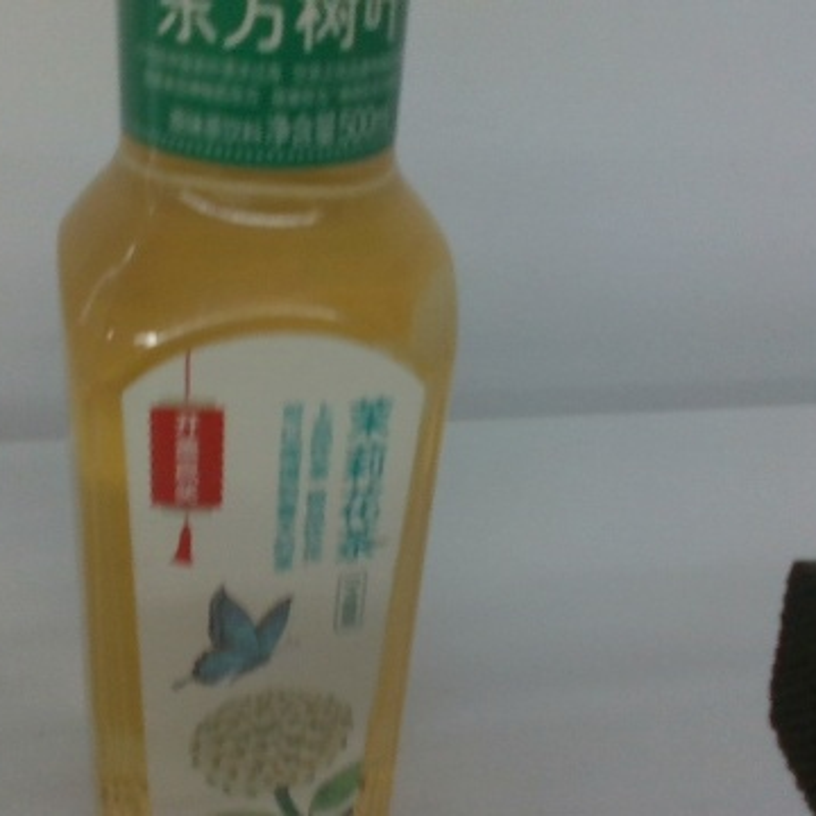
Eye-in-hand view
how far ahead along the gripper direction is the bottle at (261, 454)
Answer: 3.3 centimetres
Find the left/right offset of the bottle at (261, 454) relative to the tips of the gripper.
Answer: 1.4 centimetres left
